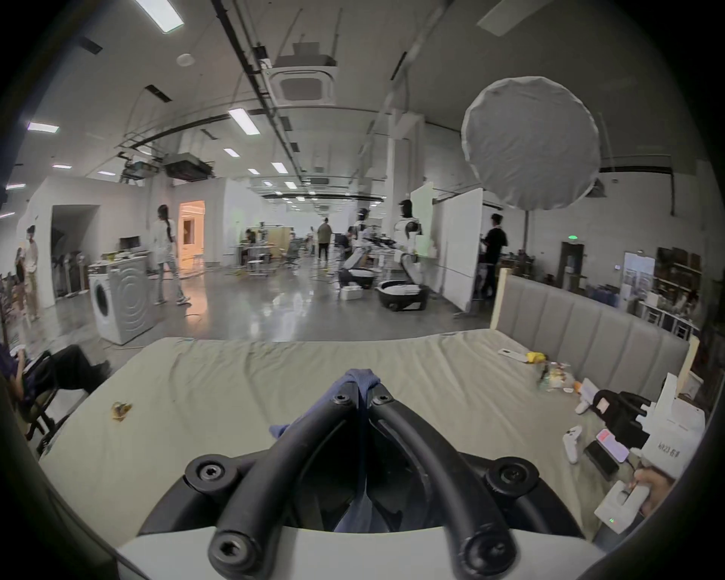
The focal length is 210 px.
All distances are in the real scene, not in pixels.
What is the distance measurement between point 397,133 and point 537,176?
14.740 ft

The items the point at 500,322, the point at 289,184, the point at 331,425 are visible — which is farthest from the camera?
the point at 289,184

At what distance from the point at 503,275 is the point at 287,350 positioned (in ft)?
4.083

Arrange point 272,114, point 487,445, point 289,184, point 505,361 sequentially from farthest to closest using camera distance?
point 289,184 → point 272,114 → point 505,361 → point 487,445

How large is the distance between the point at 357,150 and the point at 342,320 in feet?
20.826

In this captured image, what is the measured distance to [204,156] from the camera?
4660 mm

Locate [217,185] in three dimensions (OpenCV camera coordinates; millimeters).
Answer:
(-4539, -3300, 5201)

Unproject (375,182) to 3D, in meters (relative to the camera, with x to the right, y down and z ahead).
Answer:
(0.426, -3.787, 6.923)

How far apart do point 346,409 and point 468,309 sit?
118.18 inches

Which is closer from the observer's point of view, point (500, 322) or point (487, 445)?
point (487, 445)

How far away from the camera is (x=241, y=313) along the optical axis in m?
2.708

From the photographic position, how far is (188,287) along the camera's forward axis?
12.211 feet

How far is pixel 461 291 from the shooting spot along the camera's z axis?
9.630 ft

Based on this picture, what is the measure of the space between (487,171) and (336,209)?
6.572 metres

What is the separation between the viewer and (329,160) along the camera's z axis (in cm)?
671.7

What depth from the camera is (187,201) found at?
197.16 inches

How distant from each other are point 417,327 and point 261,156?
23.643 feet

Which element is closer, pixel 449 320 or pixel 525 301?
pixel 525 301

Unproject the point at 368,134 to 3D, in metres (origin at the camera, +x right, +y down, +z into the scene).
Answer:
(0.167, -4.881, 5.548)

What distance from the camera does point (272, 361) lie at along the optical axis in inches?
31.06

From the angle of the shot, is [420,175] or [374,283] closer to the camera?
[374,283]

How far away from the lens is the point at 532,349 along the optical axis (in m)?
0.855

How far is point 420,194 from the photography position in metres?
3.992
